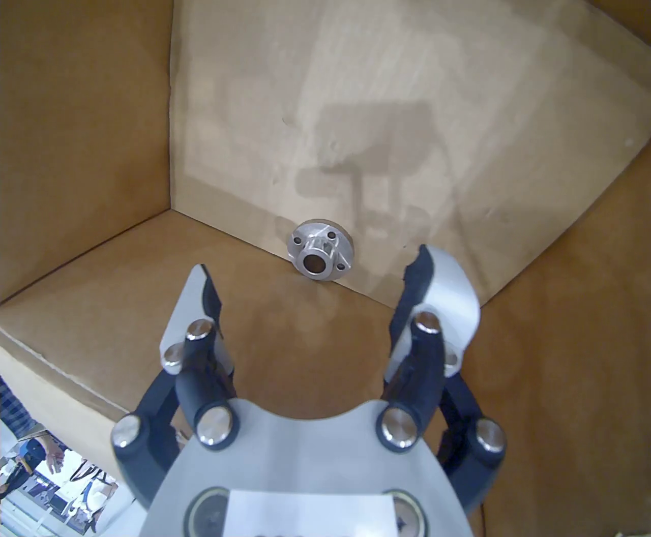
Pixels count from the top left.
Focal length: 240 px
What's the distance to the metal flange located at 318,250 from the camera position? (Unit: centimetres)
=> 19.1
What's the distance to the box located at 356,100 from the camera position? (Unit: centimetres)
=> 14.3
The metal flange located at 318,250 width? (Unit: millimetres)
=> 56
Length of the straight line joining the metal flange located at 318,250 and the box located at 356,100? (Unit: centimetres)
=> 10.4
